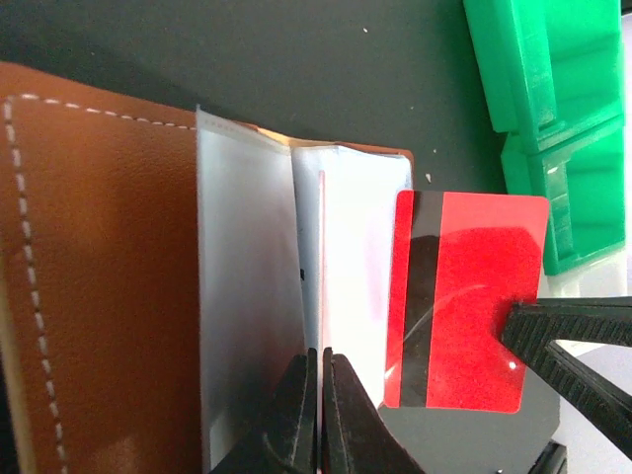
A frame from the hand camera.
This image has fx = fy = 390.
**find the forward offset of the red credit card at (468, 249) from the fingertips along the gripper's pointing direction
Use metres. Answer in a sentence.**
Along the tool axis, the red credit card at (468, 249) sits beyond the tool tip by 0.059 m.

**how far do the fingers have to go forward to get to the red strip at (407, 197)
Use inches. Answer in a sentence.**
Depth-wise, along the approach, the red strip at (407, 197) lies in front of the fingers by 2.7 in.

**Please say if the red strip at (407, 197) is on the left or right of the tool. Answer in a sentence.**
To line up with the red strip at (407, 197), the gripper must shift right.

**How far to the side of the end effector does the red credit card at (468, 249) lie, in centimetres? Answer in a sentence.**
Measured sideways from the fingers, the position of the red credit card at (468, 249) is 5.6 cm to the right.

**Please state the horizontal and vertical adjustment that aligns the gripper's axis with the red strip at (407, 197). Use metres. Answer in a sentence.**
The in-plane displacement from the gripper axis to the red strip at (407, 197) amounts to 0.033 m to the right and 0.022 m up.

